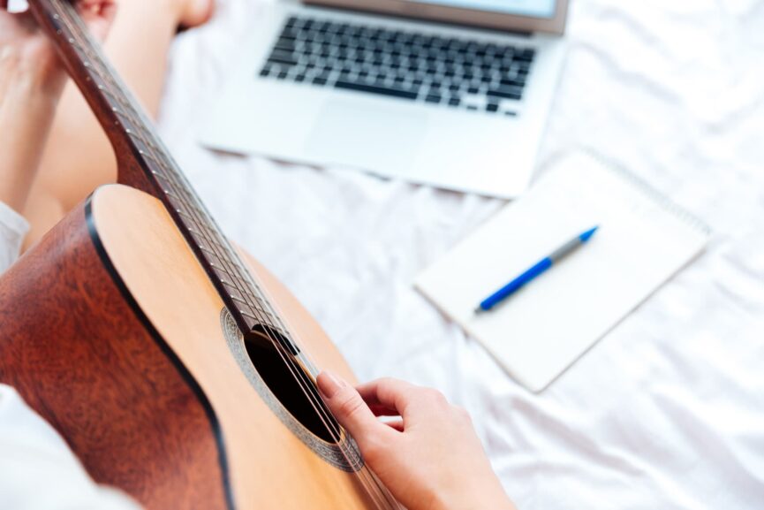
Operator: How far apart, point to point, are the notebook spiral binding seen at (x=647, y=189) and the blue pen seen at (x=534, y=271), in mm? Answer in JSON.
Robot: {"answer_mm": 137}
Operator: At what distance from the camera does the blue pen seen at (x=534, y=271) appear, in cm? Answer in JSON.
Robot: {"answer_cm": 105.0}
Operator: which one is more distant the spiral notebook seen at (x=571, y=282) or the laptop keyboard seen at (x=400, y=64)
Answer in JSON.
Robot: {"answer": "laptop keyboard"}
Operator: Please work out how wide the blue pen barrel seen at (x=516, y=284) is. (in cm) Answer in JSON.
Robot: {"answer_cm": 0.9}
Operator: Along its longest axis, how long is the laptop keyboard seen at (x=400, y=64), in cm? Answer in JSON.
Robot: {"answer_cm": 25.3}
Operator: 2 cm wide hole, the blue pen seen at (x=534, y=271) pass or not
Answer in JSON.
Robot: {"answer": true}
